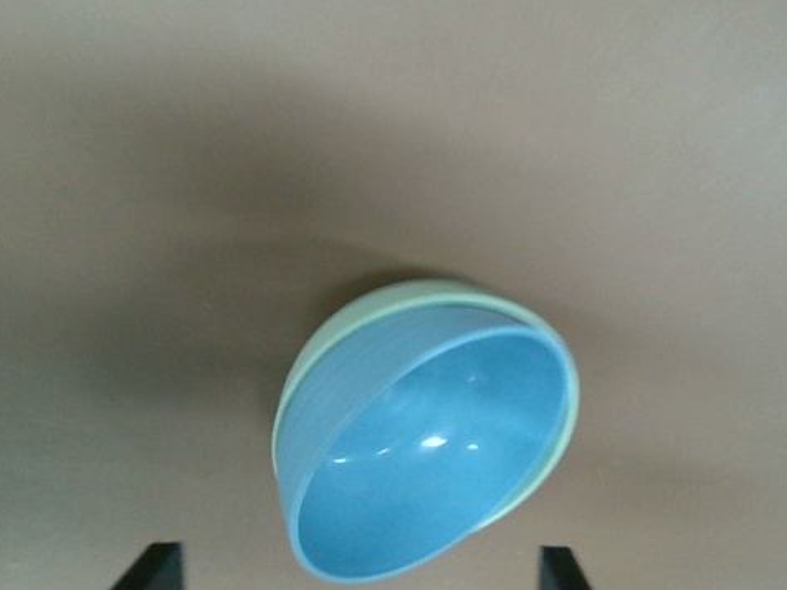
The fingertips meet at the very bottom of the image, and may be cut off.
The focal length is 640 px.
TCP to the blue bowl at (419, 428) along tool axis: 152 millimeters
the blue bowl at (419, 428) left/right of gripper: right
